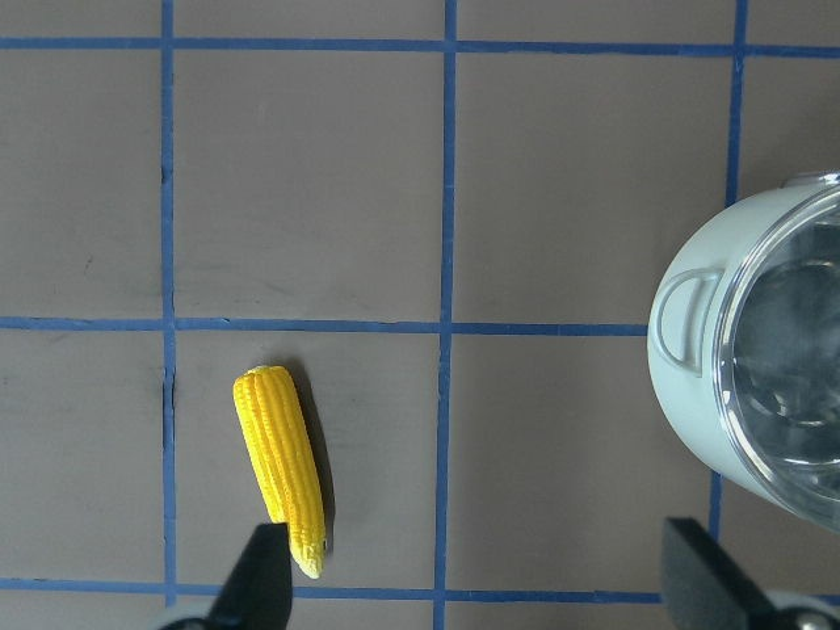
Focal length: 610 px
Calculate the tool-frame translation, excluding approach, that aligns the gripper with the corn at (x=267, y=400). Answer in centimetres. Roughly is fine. 14 cm to the left, then 4 cm down.
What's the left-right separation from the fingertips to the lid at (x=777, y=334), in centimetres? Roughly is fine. 27 cm to the right.
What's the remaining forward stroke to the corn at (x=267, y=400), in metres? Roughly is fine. Approx. 0.32 m.
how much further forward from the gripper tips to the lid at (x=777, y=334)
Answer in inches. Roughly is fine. Approx. 13 in.
